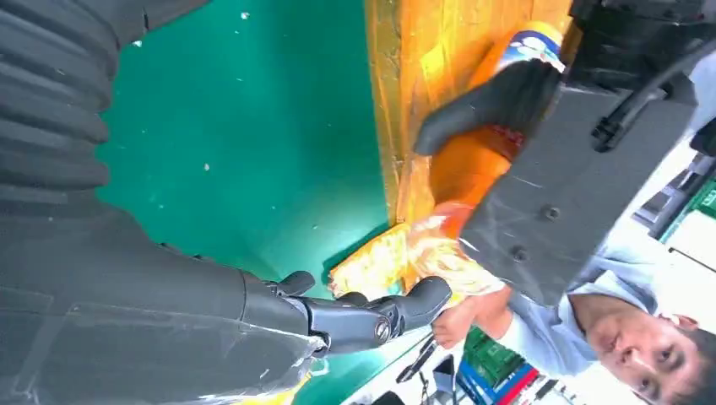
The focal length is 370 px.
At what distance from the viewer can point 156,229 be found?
0.284m

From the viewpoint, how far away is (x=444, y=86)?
37.3 centimetres

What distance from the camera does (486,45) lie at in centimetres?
38.0

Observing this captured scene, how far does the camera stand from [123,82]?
0.215 m

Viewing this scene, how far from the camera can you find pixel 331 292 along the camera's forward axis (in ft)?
1.574

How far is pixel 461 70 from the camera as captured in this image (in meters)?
0.376
